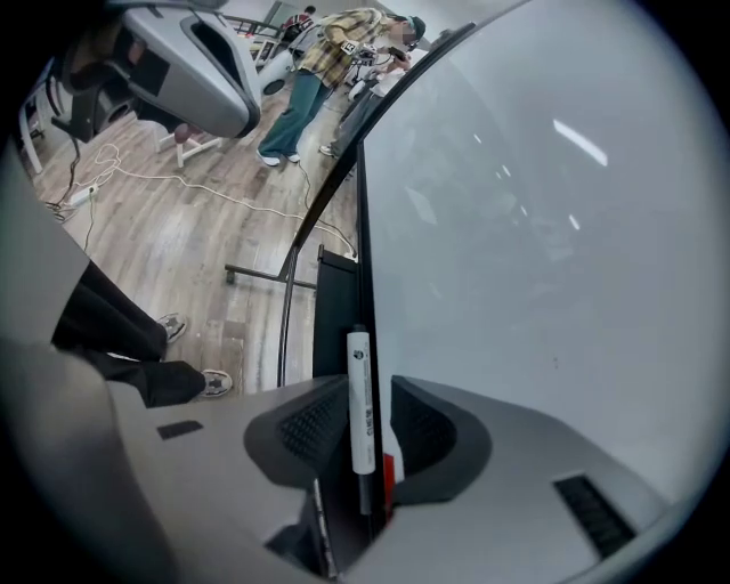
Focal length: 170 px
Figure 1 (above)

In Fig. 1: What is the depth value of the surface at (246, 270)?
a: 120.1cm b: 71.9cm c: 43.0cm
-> b
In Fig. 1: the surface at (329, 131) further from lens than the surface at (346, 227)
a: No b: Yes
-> b
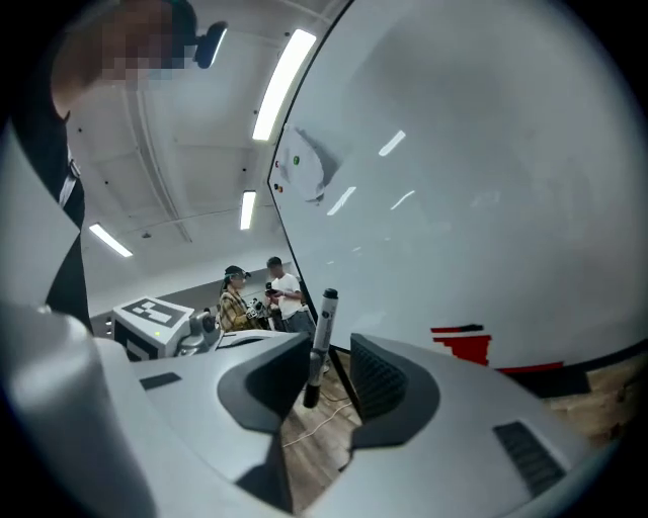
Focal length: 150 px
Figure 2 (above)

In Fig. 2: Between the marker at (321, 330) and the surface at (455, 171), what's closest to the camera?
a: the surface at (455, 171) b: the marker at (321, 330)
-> b
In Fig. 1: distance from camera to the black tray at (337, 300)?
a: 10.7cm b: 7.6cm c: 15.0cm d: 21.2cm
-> c
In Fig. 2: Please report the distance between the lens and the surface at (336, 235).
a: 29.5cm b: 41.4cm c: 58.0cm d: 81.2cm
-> b
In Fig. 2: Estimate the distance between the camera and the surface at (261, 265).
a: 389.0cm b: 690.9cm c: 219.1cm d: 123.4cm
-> a
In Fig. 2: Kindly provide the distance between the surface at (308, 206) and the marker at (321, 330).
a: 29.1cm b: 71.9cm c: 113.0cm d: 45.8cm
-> d
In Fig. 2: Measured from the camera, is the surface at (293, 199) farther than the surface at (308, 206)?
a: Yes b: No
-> a
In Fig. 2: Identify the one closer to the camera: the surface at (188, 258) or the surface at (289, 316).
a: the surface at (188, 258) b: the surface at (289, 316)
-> b
